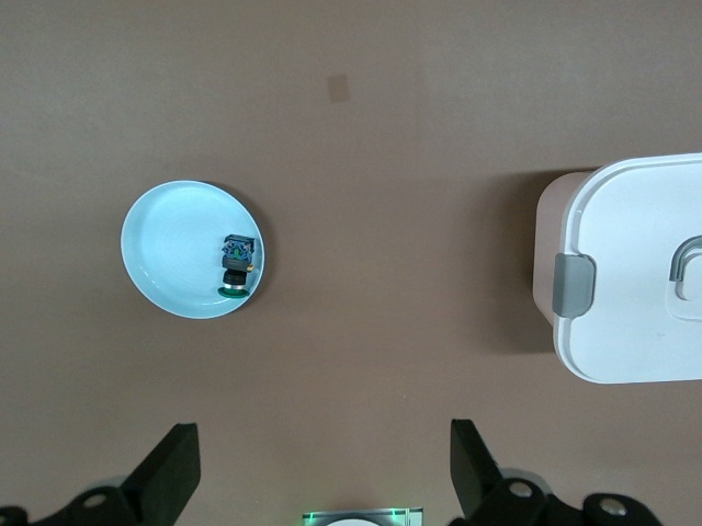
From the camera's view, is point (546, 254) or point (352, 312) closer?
point (546, 254)

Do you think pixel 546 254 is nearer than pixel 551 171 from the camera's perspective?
Yes

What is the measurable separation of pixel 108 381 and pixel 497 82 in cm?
67.2

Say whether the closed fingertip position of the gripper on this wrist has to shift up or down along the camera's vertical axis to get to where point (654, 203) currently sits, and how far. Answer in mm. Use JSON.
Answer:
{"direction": "up", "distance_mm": 123}

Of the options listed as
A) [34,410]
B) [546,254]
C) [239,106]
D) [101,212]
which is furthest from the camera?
[34,410]

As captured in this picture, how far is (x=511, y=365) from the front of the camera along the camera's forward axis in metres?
0.613

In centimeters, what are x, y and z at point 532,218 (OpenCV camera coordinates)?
(23.2, -6.4, 55.2)

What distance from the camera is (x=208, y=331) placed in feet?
1.965

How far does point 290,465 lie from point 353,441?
110 mm

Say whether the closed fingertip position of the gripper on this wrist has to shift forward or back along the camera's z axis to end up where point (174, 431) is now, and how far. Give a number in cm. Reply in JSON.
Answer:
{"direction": "back", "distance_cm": 2.3}

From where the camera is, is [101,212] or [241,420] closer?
[101,212]

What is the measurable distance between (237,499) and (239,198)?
1.595 ft

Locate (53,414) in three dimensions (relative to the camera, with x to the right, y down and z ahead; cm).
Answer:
(-45.7, 22.3, 63.8)

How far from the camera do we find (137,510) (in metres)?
0.108

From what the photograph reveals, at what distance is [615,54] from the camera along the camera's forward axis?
49.6cm

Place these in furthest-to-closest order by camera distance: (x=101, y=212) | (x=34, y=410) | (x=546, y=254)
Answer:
1. (x=34, y=410)
2. (x=101, y=212)
3. (x=546, y=254)

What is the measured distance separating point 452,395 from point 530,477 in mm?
201

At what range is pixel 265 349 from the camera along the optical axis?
1.989ft

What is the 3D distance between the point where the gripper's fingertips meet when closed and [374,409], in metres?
0.496

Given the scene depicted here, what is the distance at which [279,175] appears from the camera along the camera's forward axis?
537 millimetres

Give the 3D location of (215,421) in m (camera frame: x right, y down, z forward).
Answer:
(-0.211, 0.233, 0.641)

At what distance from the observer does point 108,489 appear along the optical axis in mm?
108

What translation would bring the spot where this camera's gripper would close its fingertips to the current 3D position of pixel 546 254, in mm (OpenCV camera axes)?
(227, -77, 313)

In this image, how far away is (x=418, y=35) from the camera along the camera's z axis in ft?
1.610

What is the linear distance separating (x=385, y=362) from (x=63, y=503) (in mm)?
579

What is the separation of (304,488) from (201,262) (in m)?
0.398

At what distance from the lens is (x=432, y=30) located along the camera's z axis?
489 mm
